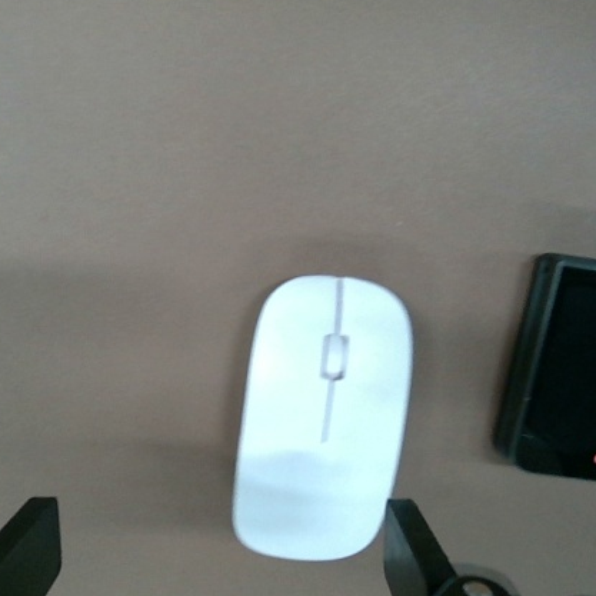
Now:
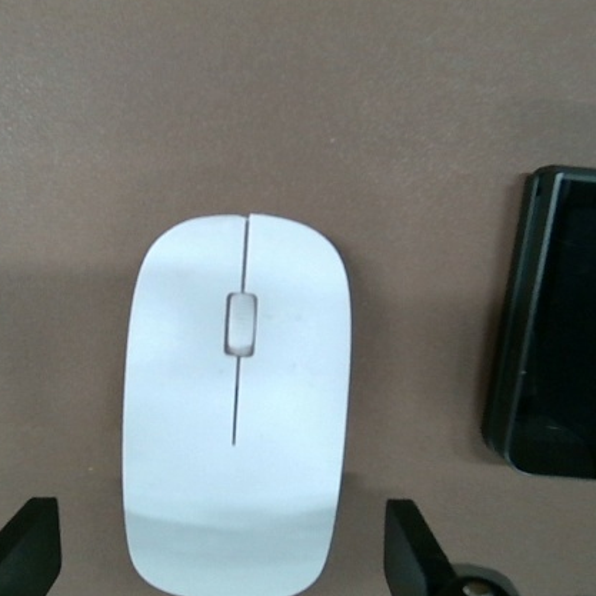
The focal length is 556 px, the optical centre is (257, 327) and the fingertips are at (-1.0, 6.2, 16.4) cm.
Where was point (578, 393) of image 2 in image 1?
[564, 416]
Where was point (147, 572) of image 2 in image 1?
[244, 535]
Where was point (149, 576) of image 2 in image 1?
[245, 538]
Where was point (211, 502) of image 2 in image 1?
[301, 483]
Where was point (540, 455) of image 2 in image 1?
[536, 458]
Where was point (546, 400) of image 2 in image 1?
[542, 420]
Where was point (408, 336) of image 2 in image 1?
[444, 367]
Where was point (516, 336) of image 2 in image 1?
[523, 373]
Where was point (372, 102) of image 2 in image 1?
[430, 197]
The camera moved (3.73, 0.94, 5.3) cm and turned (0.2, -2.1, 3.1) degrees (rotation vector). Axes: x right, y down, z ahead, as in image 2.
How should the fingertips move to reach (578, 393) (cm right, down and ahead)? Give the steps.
Match in image 1: (564, 416)
Lens distortion: small
Corrected for the turn = (564, 416) rotated by (-0.2, 2.1, -3.1) degrees = (596, 402)
Shift in x = 596 - 578 = 18 px
Pixels from centre = 596 - 257 = 339 px
Depth = (focal length * move right - pixels from centre * move ahead) / shift = (556 * 3.73 - 339 * 5.3) / 18 = (2073.88 - 1796.7) / 18 = 277.18 / 18 = 15.4 cm
Right of the camera = (x - centre x) * depth / focal length = (578 - 257) * 15.4 / 556 = 8.9 cm
Down from the camera = (y - centre y) * depth / focal length = (393 - 327) * 15.4 / 556 = 1.8 cm
Offset = (right, down, depth) - fingertips = (8.9, 1.8, 15.4) - (-1.0, 6.2, 16.4) = (9.9, -4.4, -1.0) cm
Between the fingers? no
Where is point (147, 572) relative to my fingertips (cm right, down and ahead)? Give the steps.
Match in image 1: (244, 535)
Lens distortion: small
Corrected for the turn = (244, 535) rotated by (-0.2, 2.1, -3.1) degrees = (276, 537)
Shift in x = 276 - 147 = 129 px
Pixels from centre = 276 - 257 = 19 px
Depth = (focal length * move right - pixels from centre * move ahead) / shift = (556 * 3.73 - 19 * 5.3) / 129 = (2073.88 - 100.7) / 129 = 1973.18 / 129 = 15.3 cm
Right of the camera = (x - centre x) * depth / focal length = (147 - 257) * 15.3 / 556 = -3.0 cm
Down from the camera = (y - centre y) * depth / focal length = (572 - 327) * 15.3 / 556 = 6.7 cm
Offset = (right, down, depth) - fingertips = (-3.0, 6.7, 15.3) - (-1.0, 6.2, 16.4) = (-2.0, 0.5, -1.1) cm
Between the fingers? maybe
